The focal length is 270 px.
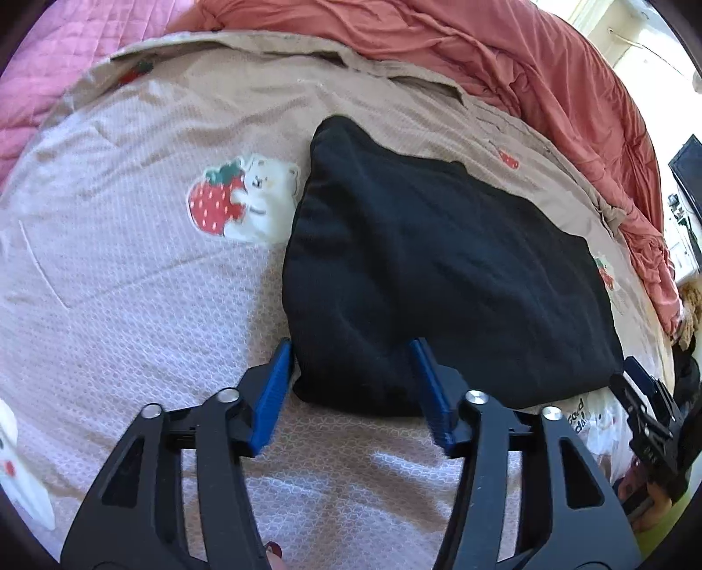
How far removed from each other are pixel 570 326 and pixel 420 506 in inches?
7.98

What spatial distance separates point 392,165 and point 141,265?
0.643 feet

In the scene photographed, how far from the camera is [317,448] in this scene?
0.114 meters

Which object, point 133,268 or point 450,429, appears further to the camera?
point 133,268

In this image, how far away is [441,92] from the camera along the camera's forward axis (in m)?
0.380

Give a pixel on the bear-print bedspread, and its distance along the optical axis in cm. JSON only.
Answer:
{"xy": [132, 281], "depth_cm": 12.5}

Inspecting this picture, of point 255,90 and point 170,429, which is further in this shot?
point 255,90

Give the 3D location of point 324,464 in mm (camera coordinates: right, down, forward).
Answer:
(-13, 91, 111)

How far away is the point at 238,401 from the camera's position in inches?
2.84

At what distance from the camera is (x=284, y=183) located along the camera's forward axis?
19.3 centimetres

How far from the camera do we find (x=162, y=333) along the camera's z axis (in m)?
0.117

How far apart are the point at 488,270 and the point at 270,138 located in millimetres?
210

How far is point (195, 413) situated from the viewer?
0.071m

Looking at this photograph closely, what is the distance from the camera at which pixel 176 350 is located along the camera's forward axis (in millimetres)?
115

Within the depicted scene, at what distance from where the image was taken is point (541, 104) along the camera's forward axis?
40.3 cm

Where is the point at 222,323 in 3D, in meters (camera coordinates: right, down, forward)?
(-0.069, 0.023, 0.133)

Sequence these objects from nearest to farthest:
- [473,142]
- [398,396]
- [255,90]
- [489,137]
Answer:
[398,396], [255,90], [473,142], [489,137]
